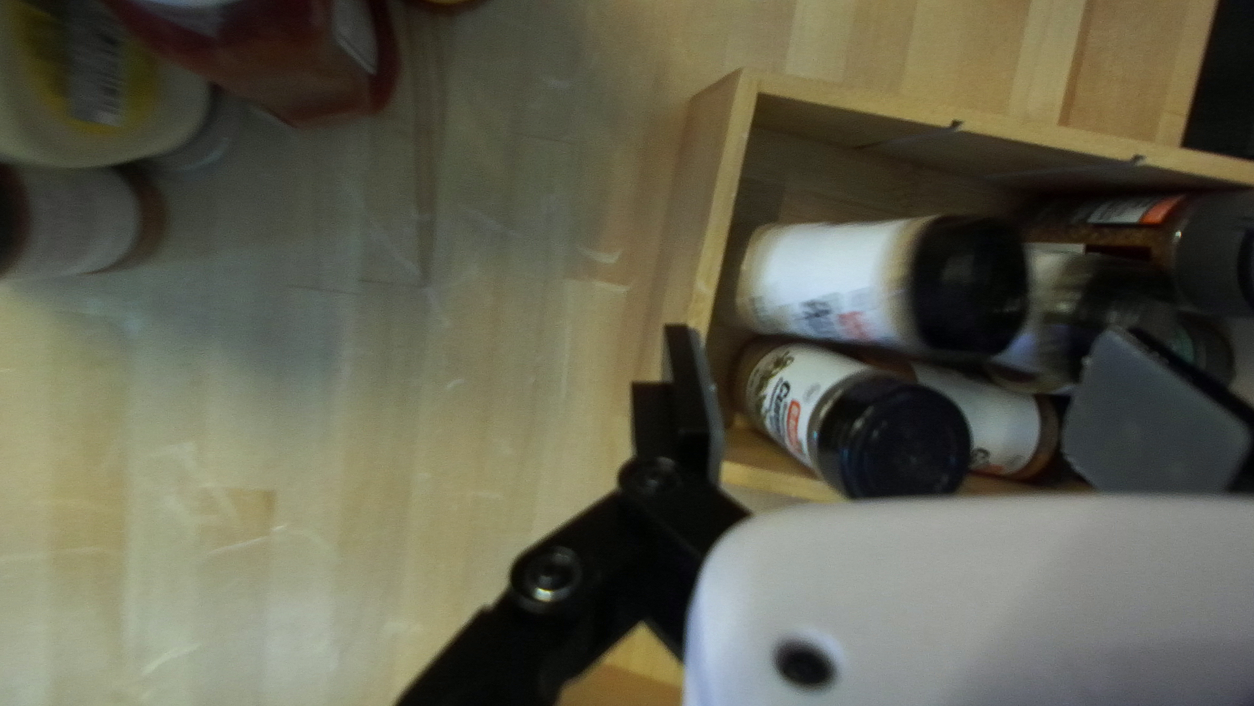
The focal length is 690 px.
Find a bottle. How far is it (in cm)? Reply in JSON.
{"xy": [908, 285], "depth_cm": 21.4}
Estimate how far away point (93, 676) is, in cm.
29.5
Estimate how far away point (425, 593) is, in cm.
31.5
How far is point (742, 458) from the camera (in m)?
0.265
